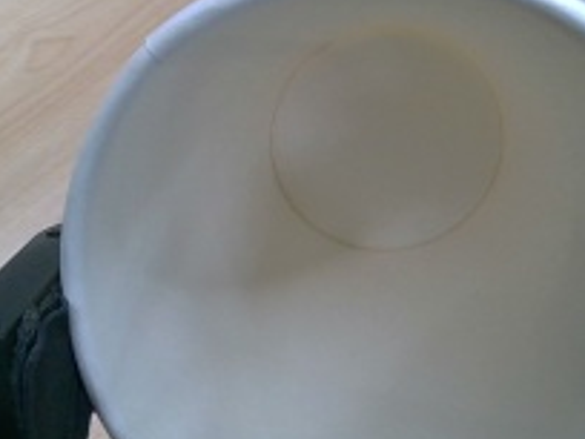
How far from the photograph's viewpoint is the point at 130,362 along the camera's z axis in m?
0.080

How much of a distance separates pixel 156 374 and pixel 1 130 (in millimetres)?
169

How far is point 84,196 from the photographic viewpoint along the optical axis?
0.234 feet

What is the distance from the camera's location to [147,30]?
0.245 meters

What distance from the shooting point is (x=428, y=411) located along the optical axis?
89mm

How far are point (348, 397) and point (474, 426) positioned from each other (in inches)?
0.71

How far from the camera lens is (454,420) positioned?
0.285ft

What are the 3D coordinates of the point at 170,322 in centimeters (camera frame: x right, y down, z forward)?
(-1.7, 1.4, 8.6)

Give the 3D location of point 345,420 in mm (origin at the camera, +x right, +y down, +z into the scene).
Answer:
(8, 29, 89)

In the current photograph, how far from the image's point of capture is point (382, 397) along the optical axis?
0.299 feet

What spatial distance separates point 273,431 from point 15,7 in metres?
0.213

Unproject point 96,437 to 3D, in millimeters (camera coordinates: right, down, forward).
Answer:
(-62, 68, 191)

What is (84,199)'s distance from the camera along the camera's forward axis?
0.235ft

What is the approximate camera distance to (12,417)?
0.066 meters

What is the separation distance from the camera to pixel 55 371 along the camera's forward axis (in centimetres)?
7.3
